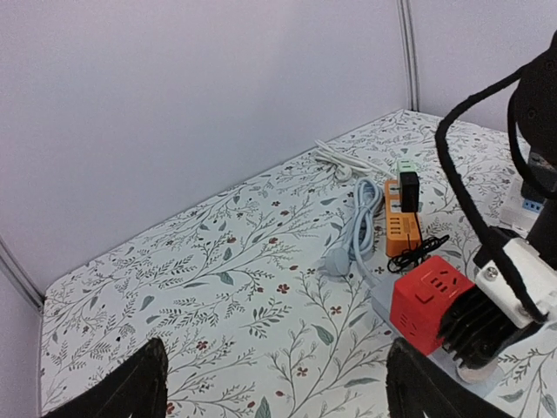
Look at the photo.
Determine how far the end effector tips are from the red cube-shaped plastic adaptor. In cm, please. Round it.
That's about 18 cm.

